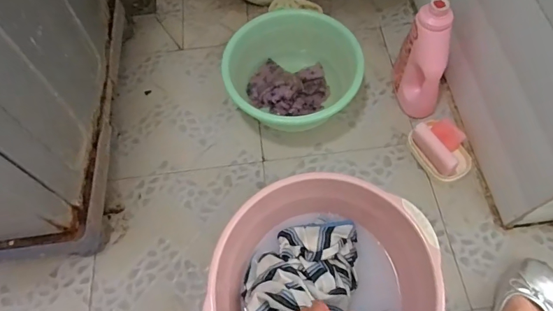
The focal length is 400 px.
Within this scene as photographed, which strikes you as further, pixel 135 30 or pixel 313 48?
pixel 135 30

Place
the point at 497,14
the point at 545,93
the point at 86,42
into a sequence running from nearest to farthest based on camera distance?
the point at 545,93 < the point at 497,14 < the point at 86,42

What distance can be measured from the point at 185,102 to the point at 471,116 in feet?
1.893

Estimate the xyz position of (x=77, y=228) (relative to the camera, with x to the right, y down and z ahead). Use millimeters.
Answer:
(-310, 112, 644)

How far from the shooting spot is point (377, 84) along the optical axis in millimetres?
857

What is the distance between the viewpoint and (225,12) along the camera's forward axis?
965 millimetres

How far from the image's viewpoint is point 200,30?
94.6 centimetres

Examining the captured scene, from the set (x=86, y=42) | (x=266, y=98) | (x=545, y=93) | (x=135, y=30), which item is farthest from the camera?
(x=135, y=30)

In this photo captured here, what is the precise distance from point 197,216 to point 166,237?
2.46 inches

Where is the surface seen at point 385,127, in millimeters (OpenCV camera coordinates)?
(224, -59, 814)

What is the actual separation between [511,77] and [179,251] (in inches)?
24.22

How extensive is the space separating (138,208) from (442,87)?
66.6 cm

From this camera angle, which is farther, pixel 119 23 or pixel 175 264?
pixel 119 23

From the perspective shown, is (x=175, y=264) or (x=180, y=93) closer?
(x=175, y=264)

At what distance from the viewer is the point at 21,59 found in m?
0.499

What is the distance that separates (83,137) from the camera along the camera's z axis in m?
0.666

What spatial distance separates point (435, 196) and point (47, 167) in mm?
634

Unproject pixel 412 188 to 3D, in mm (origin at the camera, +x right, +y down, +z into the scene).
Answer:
(251, 59, 740)

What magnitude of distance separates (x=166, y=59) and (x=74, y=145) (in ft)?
1.113

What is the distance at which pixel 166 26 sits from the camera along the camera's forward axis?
957mm

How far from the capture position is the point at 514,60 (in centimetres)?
59.9

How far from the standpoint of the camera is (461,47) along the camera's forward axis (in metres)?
0.746

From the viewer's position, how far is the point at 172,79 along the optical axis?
0.878 m
